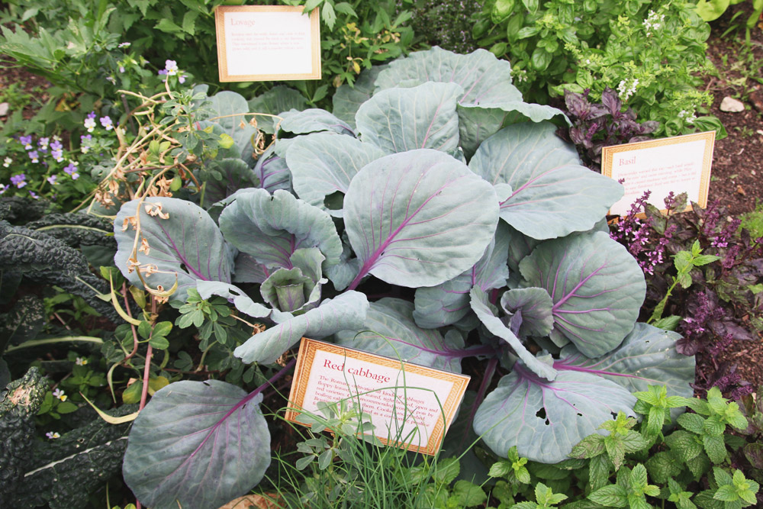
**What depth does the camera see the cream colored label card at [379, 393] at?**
27.7 inches

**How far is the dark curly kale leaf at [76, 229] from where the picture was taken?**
31.2 inches

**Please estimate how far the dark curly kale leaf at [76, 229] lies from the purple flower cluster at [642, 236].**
28.2 inches

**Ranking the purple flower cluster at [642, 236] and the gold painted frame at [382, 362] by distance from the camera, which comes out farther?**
the purple flower cluster

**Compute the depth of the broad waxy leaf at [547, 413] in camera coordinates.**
28.3 inches

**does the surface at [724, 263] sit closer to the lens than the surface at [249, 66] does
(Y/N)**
Y

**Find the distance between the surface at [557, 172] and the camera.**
31.1 inches

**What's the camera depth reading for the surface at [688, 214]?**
33.8 inches

